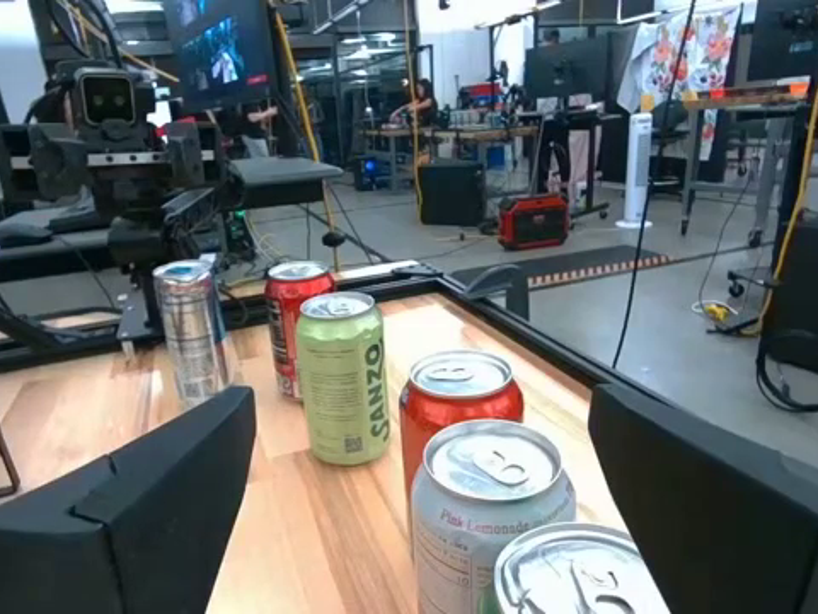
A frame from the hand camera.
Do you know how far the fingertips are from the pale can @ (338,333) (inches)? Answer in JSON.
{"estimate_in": 10.9}
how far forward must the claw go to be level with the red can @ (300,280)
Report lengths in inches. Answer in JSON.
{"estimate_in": 14.4}
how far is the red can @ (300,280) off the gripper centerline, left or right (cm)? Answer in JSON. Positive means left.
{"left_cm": 7.8}
